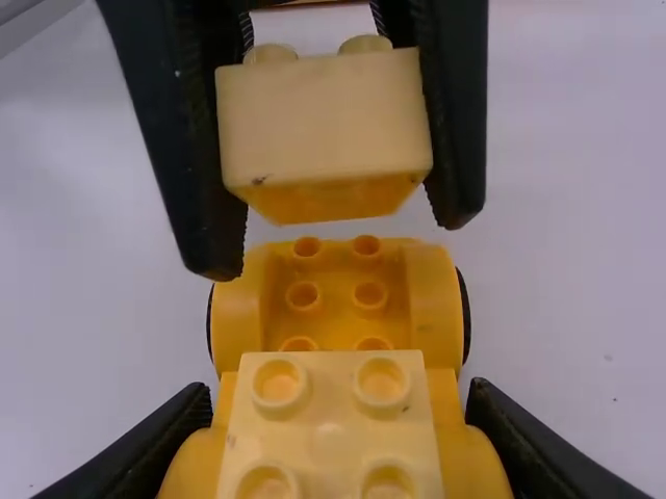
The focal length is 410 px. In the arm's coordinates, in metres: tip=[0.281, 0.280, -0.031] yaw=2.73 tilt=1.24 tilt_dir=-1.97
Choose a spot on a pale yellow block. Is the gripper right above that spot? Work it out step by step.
Pale yellow block: at (328, 430)
Going straight down, the gripper lands at: (337, 403)
Gap right in the picture ≈ 0.000 m
Gap up in the picture ≈ -0.017 m
Picture right, in the arm's axes = (cos(yaw), sin(yaw)) = (cos(2.73), sin(2.73)) = (-0.916, 0.400)
Picture up, in the arm's axes = (-sin(yaw), cos(yaw)) = (-0.400, -0.916)
Move = gap right * picture right + gap up * picture up = 0.000 * (-0.916, 0.400) + (-0.017) * (-0.400, -0.916) = (0.007, 0.016) m
New position = tip + move = (0.281, 0.280) + (0.007, 0.016) = (0.288, 0.296) m
Distance to move = sqrt(0.007^2 + 0.016^2) = 0.017 m
Lined up (within 0.02 m)? 0.017 < 0.02, so yes
